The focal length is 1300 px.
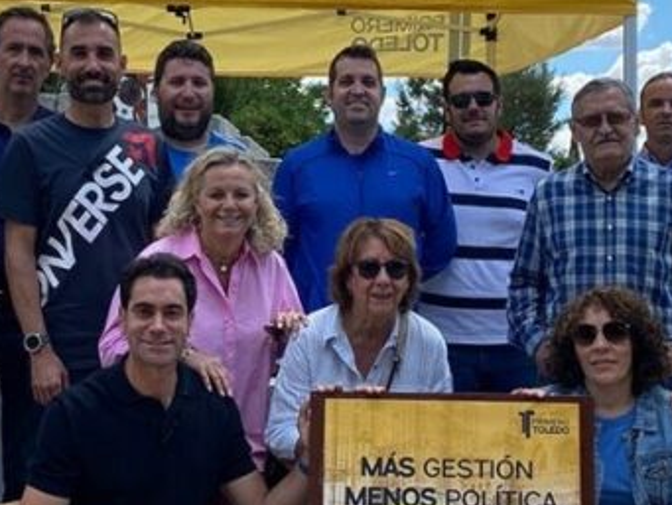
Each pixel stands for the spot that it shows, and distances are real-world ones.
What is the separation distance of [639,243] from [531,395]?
0.83m

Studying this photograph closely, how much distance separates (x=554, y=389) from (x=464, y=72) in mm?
1515

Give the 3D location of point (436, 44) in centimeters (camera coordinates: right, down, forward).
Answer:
(82, -171, 1081)

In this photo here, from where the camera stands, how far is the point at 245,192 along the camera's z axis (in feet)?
13.3

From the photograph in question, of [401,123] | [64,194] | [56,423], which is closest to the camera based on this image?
[56,423]

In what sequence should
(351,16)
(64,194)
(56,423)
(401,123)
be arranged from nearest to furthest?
(56,423) < (64,194) < (351,16) < (401,123)

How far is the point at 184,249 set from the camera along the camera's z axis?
411 centimetres

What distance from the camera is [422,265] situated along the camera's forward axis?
4.78 metres

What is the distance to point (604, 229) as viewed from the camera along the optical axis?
428 centimetres

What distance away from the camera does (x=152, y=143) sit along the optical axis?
457 centimetres

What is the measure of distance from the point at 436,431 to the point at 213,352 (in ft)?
2.55

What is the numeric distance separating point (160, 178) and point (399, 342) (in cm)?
114

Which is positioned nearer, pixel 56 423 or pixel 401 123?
pixel 56 423

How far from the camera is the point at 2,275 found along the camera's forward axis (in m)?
4.48

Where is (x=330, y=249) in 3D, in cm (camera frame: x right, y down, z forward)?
(-2, -1, 471)

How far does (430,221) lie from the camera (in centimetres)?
474

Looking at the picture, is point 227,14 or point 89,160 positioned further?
point 227,14

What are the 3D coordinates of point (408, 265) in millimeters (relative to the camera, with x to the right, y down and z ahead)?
(216, 39, 3911)

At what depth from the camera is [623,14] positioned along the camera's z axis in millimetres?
5669

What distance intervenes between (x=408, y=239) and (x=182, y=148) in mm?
1273

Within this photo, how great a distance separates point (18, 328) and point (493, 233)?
178 cm

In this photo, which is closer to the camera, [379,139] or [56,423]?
[56,423]

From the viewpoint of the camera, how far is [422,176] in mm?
4735
